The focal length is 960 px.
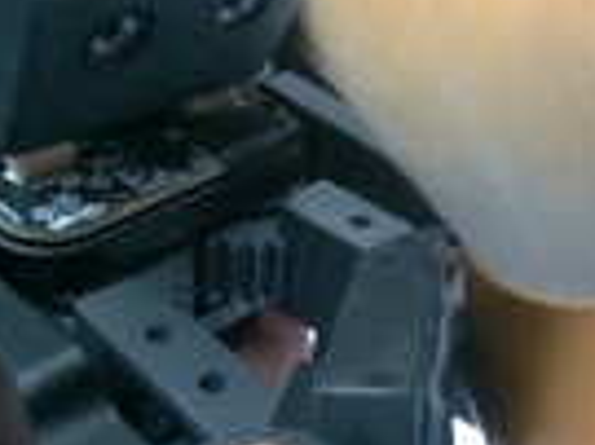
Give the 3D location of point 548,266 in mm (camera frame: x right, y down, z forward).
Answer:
(21, 4, 78)

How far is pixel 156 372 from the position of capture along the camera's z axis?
12.1 centimetres

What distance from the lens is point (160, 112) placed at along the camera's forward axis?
160 mm

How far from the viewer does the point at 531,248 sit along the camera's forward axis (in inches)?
3.07

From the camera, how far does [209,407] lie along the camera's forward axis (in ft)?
0.39

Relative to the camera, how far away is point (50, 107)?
13.8 centimetres

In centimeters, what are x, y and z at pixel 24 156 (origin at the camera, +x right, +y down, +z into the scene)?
(-3.6, -0.9, 14.2)

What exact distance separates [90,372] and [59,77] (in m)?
0.04

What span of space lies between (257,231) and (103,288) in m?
0.03

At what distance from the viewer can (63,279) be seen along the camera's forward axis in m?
0.13

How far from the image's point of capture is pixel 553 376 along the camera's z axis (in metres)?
0.08

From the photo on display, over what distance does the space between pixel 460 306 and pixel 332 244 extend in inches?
2.04

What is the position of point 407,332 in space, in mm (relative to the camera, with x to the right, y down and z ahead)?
(9, 9, 80)

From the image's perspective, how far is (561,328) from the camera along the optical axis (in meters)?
0.08

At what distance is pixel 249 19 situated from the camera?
0.506 feet

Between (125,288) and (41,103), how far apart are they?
27 mm
